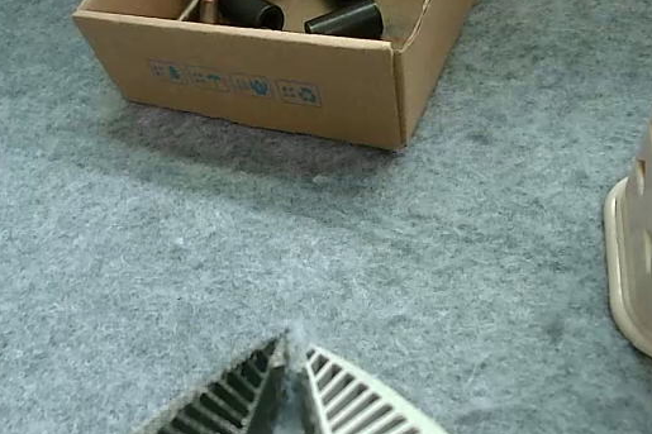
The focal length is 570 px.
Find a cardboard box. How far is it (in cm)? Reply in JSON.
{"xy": [136, 49], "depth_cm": 25.1}
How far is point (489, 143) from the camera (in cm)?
23.1
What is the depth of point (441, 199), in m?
0.220
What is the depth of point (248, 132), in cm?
26.2
